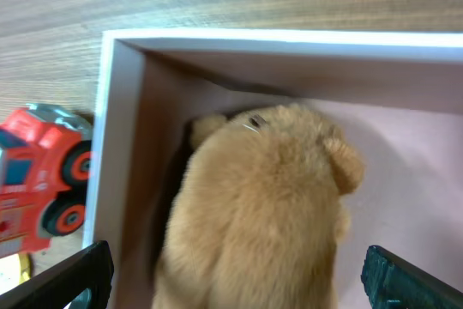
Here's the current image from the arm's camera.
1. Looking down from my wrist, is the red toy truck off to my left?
Yes
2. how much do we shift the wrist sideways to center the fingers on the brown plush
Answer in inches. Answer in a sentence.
With respect to the gripper tips, the lateral displacement of the brown plush is 0.2 inches to the right.
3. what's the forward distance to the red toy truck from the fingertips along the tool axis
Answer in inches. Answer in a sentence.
Along the tool axis, the red toy truck sits beyond the tool tip by 3.0 inches.
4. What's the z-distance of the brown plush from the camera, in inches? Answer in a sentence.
The distance from the camera to the brown plush is 3.7 inches.
